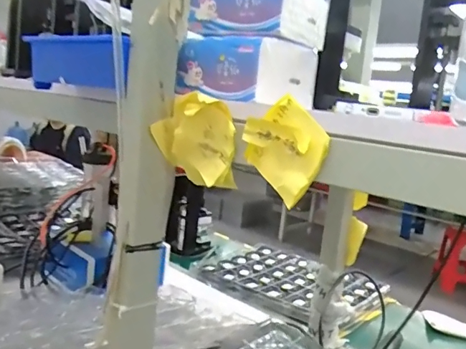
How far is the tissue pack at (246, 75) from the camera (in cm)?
51.4
